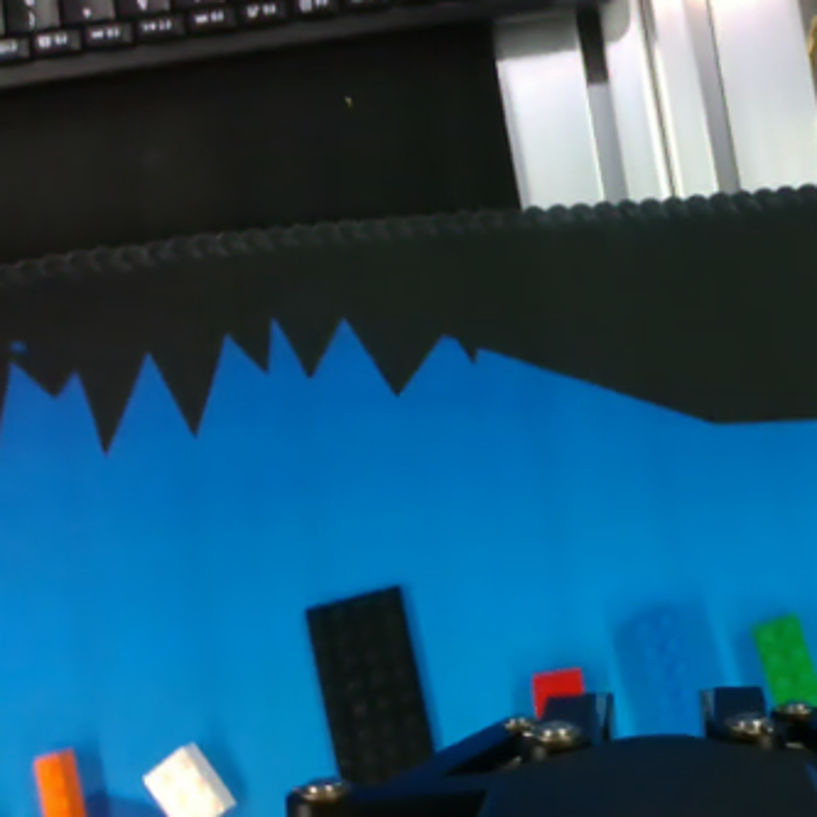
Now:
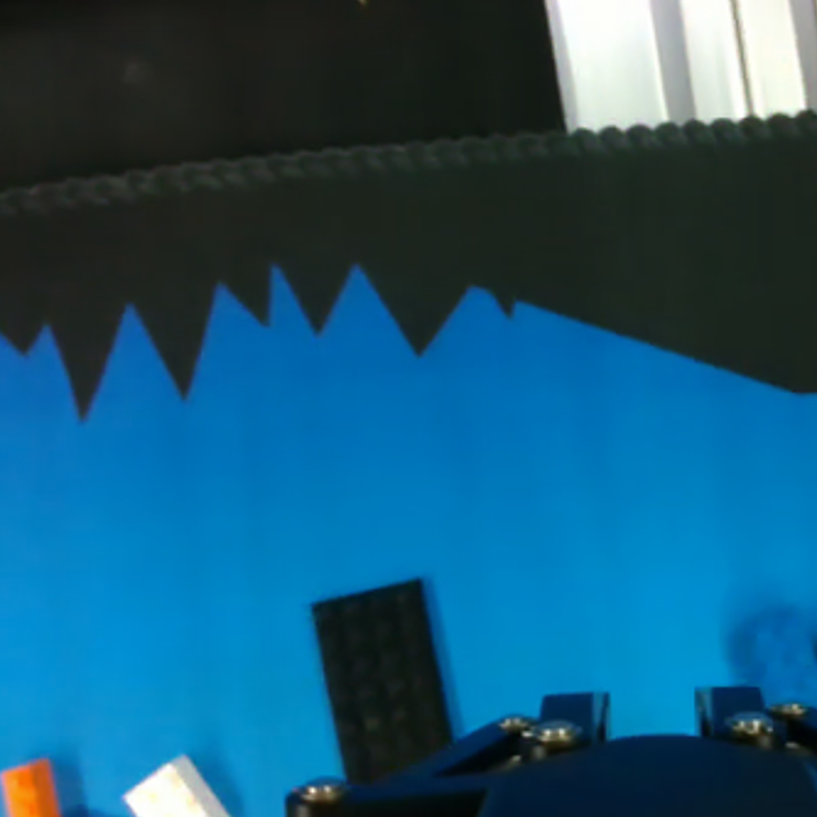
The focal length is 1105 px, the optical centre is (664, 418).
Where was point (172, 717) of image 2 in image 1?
[179, 710]
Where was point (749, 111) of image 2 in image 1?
[672, 193]
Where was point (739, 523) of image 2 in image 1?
[668, 533]
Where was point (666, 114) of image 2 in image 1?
[603, 195]
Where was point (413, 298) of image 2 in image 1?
[392, 346]
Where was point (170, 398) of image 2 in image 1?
[182, 434]
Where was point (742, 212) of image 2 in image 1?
[668, 275]
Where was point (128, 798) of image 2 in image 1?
[146, 780]
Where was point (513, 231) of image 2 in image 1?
[478, 292]
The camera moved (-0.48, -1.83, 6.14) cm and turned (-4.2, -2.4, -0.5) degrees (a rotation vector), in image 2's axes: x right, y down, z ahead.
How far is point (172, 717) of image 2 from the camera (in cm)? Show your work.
Same point in image 1: (179, 710)
Lens distortion: small
Without the rotation = (179, 710) rotated by (4.2, 2.4, 0.5) degrees = (238, 617)
Shift in y = 617 - 717 = -100 px
Pixels from centre = 617 - 418 = 199 px
Depth = (focal length * move down - pixels from centre * move ahead) / shift = (1105 * (-1.83) - 199 * 6.14) / (-100) = (-2022.15 - 1221.86) / (-100) = -3244.01 / (-100) = 32.4 cm
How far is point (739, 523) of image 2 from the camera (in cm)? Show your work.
Same point in image 1: (668, 533)
Lens distortion: small
Without the rotation = (668, 533) rotated by (4.2, 2.4, 0.5) degrees = (714, 452)
Shift in y = 452 - 523 = -71 px
Pixels from centre = 452 - 418 = 34 px
Depth = (focal length * move down - pixels from centre * move ahead) / shift = (1105 * (-1.83) - 34 * 6.14) / (-71) = (-2022.15 - 208.76) / (-71) = -2230.91 / (-71) = 31.4 cm
